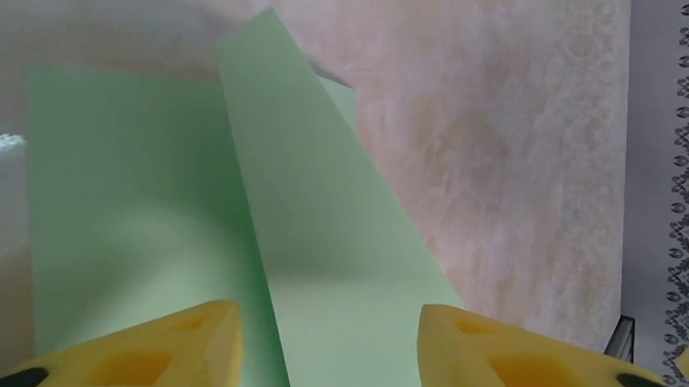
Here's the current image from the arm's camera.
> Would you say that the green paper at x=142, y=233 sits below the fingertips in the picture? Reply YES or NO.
NO
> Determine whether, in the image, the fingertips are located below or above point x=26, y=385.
above
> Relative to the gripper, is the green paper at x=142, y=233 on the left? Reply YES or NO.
YES
